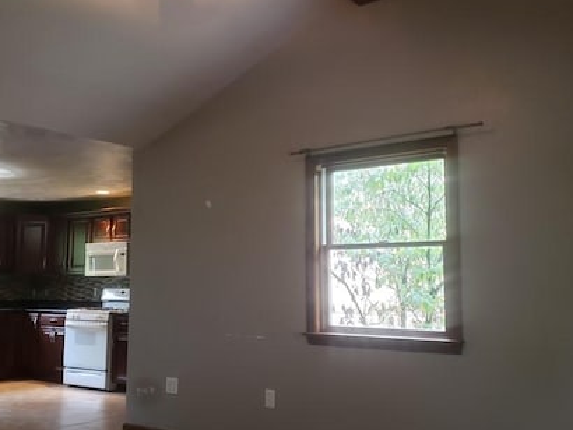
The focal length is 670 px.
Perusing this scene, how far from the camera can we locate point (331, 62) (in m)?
4.24

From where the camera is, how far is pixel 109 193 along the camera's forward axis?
25.3ft

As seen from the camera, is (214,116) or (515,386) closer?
(515,386)

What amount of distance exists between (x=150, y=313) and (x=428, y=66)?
2.65 metres

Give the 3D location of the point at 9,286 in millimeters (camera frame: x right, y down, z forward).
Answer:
(-3702, 963, 8610)

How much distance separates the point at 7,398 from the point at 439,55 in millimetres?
5228

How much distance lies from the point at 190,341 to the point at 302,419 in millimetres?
1030

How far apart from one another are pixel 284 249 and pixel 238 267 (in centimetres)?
40

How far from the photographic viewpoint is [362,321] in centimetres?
405

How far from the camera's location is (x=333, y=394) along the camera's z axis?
4.04 meters

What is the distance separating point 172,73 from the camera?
14.0ft

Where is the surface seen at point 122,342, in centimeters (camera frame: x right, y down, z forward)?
(-176, 137, 704)

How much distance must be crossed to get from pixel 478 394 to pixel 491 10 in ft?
6.69

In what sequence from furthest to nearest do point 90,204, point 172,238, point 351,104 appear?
point 90,204
point 172,238
point 351,104

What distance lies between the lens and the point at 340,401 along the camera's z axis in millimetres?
4006

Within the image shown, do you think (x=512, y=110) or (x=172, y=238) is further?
(x=172, y=238)

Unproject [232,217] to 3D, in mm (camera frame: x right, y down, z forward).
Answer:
(-373, 14, 4579)

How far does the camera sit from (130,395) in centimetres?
500

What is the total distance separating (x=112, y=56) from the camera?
3.87 m

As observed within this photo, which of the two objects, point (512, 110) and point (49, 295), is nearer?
point (512, 110)

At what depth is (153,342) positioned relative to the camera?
4928 mm

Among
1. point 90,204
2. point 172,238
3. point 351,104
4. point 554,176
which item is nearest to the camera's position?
point 554,176

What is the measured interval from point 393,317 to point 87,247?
5.12 metres
